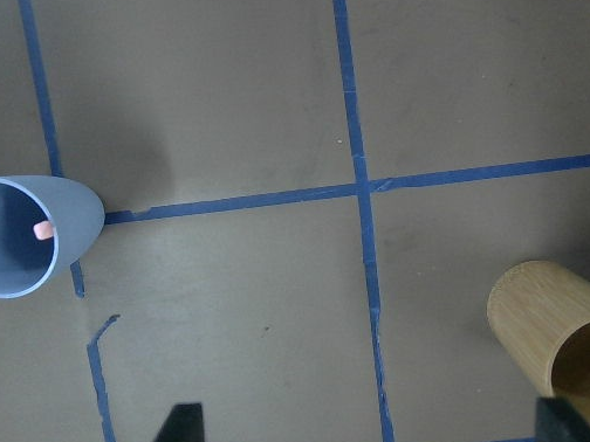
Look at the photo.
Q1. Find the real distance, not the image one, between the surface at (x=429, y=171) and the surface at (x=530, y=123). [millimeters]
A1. 88 millimeters

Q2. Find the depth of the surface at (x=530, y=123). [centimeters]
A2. The depth is 41.6 centimeters.

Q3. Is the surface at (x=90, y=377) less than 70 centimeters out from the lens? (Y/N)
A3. Y

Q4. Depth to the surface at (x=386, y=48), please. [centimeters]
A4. Somewhere near 41.5 centimeters.

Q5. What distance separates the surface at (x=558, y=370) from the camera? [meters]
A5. Roughly 0.381 meters.

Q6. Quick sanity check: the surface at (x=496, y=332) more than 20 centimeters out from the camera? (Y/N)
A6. Y

